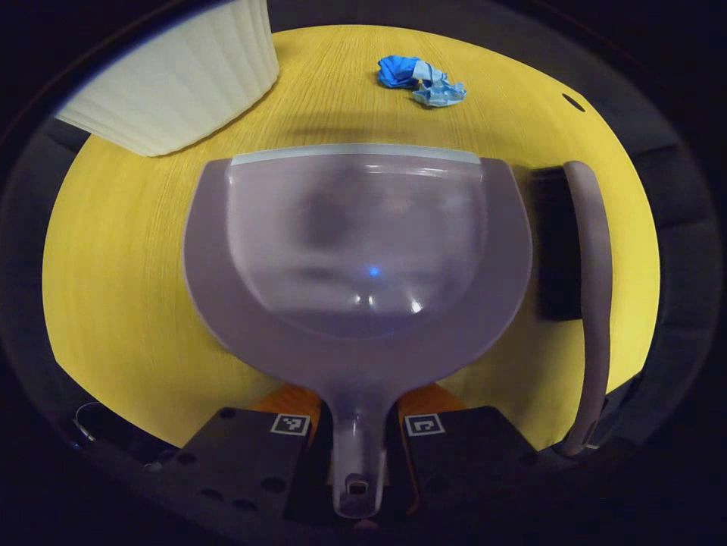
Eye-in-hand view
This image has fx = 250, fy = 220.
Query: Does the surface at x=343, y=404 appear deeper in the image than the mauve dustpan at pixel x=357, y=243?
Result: No
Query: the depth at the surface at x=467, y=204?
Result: The surface at x=467, y=204 is at a depth of 15.1 cm.
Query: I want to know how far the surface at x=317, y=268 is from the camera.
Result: The z-distance from the camera to the surface at x=317, y=268 is 14.8 cm.
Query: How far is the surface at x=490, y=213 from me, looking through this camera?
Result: The distance from the camera to the surface at x=490, y=213 comes out to 14.8 cm.
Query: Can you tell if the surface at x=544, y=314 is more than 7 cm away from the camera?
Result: Yes
